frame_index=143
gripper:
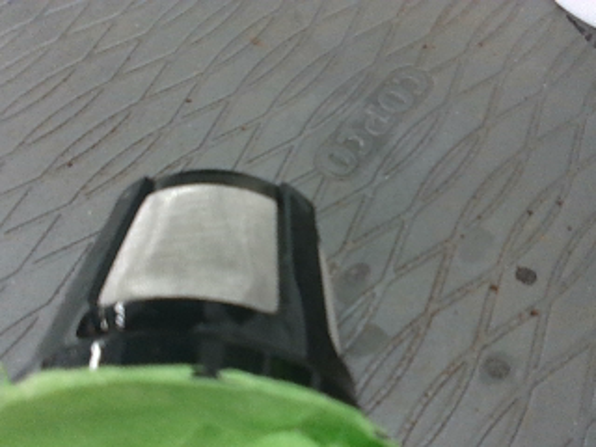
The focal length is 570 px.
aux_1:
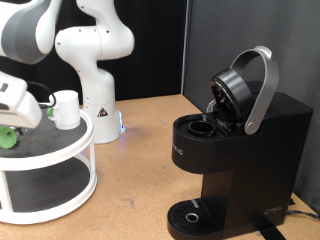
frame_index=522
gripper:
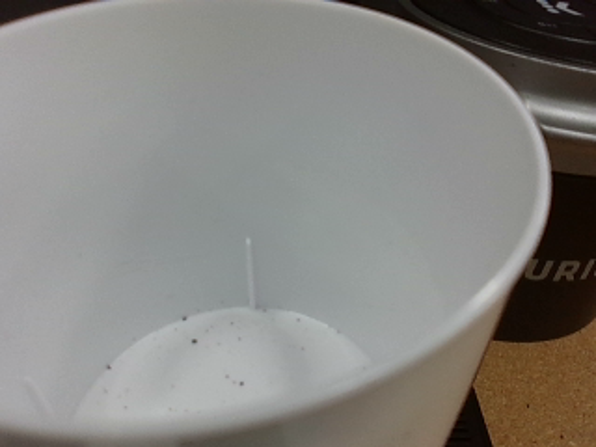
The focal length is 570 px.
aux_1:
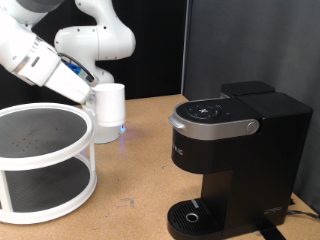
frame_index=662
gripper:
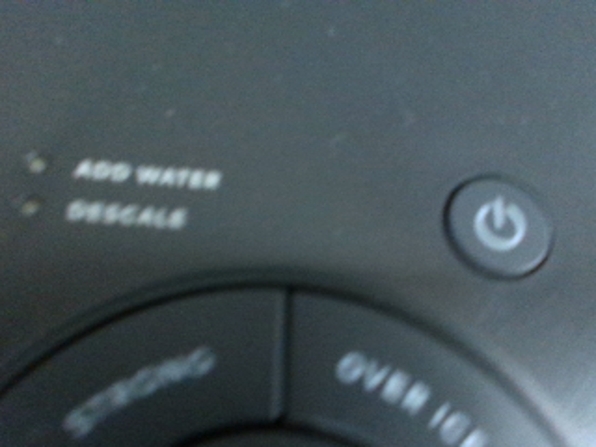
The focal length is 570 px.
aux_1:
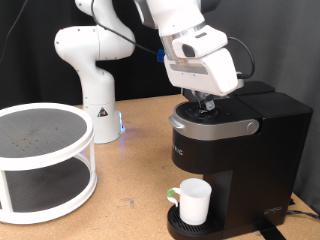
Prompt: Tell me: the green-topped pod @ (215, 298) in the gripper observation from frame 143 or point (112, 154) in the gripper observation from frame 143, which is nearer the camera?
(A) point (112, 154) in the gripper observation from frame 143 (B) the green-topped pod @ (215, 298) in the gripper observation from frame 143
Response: (B) the green-topped pod @ (215, 298) in the gripper observation from frame 143

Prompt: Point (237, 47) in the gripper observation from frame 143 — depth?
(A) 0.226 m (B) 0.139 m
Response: (B) 0.139 m

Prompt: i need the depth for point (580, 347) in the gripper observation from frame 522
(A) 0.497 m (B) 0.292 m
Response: (A) 0.497 m

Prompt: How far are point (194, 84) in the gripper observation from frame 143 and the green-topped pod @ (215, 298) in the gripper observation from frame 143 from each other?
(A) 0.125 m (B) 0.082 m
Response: (B) 0.082 m

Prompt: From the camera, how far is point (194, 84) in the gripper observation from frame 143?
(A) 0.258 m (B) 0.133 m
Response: (B) 0.133 m

